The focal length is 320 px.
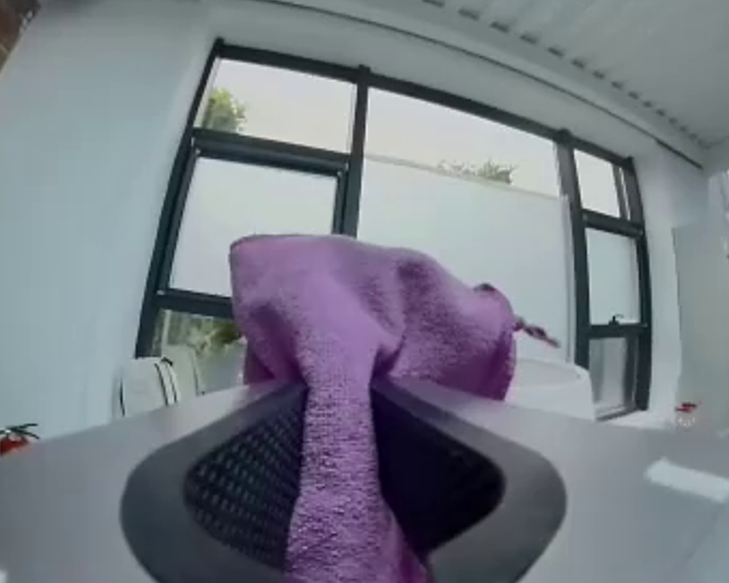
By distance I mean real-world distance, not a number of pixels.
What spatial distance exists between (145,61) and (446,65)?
1.70 m

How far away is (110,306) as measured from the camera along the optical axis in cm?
105.4

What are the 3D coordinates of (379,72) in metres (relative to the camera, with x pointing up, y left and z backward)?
(1.360, -0.121, -1.727)

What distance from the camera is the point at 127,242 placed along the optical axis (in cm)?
108.3

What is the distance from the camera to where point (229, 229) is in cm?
148.9

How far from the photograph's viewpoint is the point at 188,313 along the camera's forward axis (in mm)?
1412

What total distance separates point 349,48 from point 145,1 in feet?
4.03

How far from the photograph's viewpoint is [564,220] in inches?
83.89

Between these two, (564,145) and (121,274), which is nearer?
(121,274)

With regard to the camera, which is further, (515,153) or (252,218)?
(515,153)

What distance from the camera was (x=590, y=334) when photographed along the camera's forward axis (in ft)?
6.98

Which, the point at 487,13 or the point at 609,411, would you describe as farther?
the point at 609,411

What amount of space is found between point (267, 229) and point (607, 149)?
2877 mm

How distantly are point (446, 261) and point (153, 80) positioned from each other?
1800 mm

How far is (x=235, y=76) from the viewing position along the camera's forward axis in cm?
152.5

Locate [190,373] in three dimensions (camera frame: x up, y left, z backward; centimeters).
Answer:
(-45.1, 87.6, -154.7)

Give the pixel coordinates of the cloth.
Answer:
[364,379]

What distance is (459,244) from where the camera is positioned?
1863 mm
